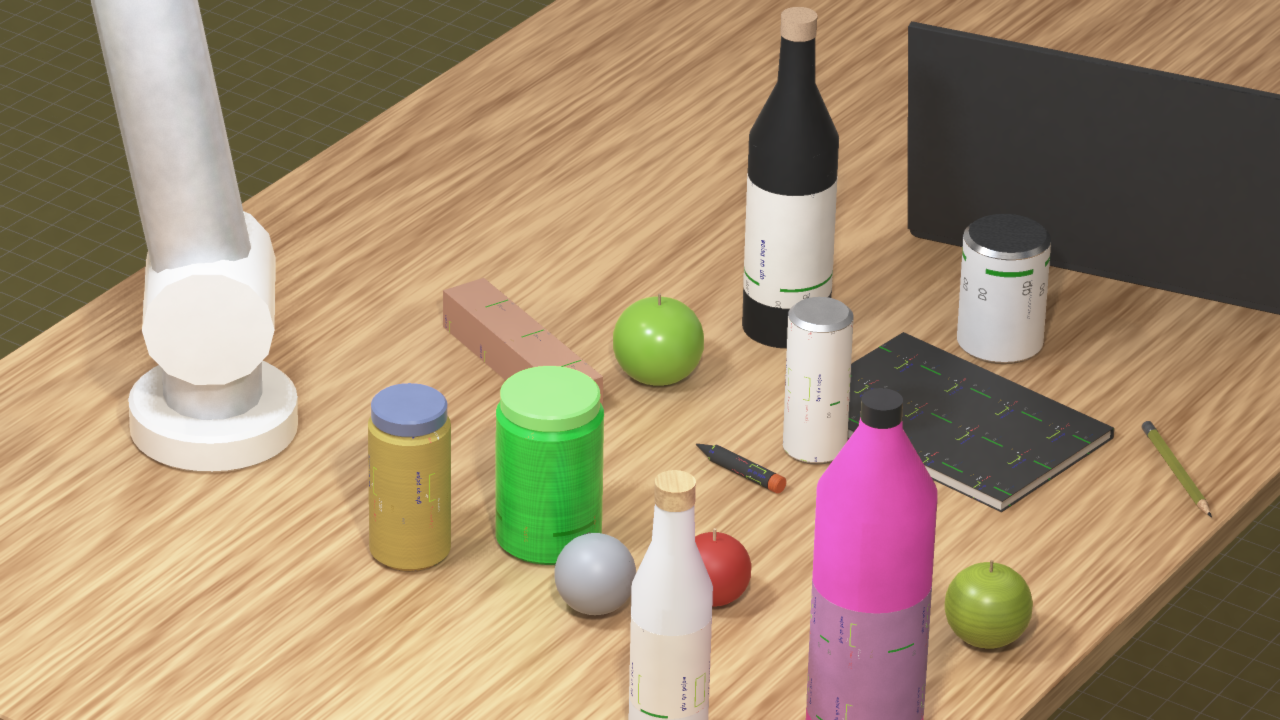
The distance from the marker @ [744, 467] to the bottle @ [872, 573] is 1.5 feet.
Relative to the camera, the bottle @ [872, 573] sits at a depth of 11.2 feet.
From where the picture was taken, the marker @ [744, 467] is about 12.6 feet away.
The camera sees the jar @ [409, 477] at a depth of 12.1 feet.
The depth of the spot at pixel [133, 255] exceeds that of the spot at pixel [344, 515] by 5.3 feet.
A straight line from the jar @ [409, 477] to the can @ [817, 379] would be 1.2 feet long.
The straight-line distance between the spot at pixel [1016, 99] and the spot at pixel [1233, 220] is 0.7 feet.
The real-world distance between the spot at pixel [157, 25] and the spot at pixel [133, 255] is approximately 5.8 feet.
